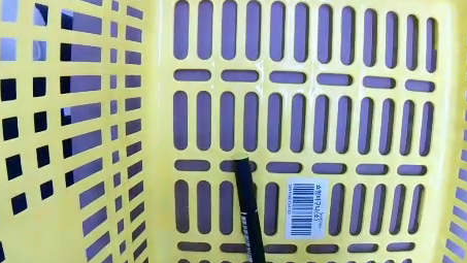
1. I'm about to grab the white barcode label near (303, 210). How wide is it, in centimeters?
Somewhere near 2.5 centimeters.
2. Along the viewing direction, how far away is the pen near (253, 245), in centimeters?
Close to 22.1 centimeters.
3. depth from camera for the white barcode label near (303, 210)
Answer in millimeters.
The camera is 228 millimeters from the white barcode label near (303, 210).
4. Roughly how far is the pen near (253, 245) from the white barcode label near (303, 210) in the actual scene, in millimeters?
Looks like 38 millimeters.
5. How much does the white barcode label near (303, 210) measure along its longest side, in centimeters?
close to 3.9 centimeters
